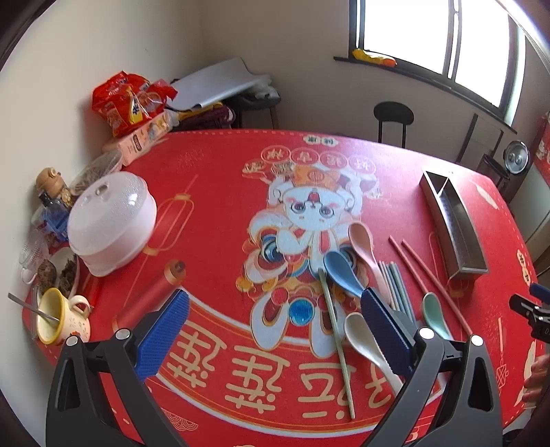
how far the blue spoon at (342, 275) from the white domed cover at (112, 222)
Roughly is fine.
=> Looks like 368 millimeters.
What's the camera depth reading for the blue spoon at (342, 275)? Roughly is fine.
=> Somewhere near 285 millimeters.
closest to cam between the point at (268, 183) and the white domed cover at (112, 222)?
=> Looks like the white domed cover at (112, 222).
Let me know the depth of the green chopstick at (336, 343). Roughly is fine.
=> The depth is 236 millimeters.
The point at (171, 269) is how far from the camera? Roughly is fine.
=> That's 315 millimeters.
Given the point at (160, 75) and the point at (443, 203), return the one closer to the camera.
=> Pretty sure it's the point at (443, 203).
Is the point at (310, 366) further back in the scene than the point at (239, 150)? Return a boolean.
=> false
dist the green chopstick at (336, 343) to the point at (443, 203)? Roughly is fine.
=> 418 millimeters
